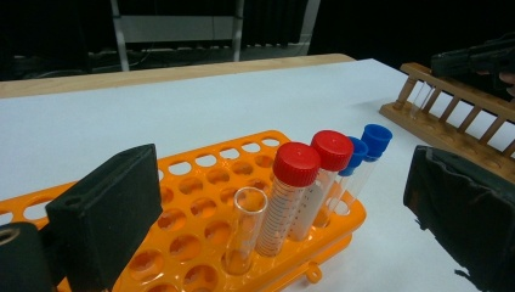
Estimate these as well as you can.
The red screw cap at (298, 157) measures 0.02 meters across.
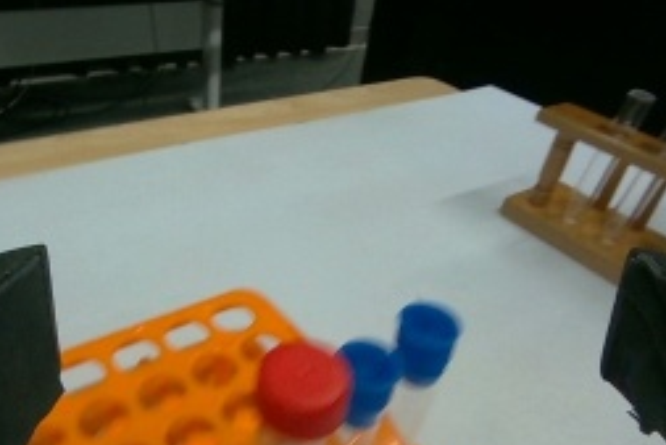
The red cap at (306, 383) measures 0.02 meters across.
